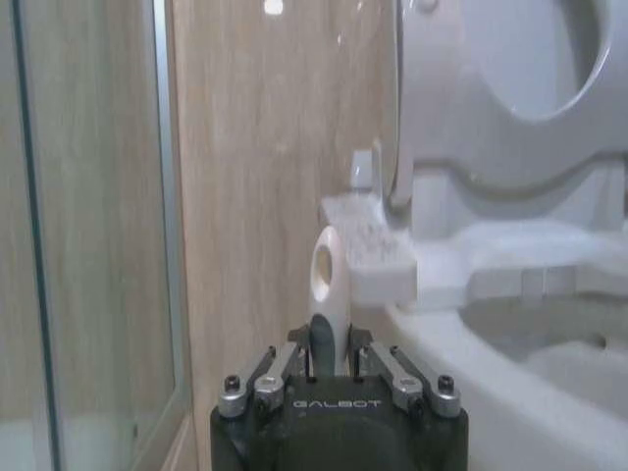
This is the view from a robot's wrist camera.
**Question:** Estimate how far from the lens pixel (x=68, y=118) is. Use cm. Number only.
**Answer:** 40.4

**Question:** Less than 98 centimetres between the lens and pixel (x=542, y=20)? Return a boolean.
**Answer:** true

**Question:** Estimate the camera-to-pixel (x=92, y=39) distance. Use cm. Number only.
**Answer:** 45.9

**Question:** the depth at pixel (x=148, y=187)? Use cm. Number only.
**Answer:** 62.3

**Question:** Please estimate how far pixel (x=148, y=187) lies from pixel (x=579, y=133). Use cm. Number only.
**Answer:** 70.6

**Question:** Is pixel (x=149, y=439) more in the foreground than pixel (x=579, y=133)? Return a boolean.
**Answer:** false

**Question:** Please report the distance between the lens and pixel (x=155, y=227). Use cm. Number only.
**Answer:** 64.7

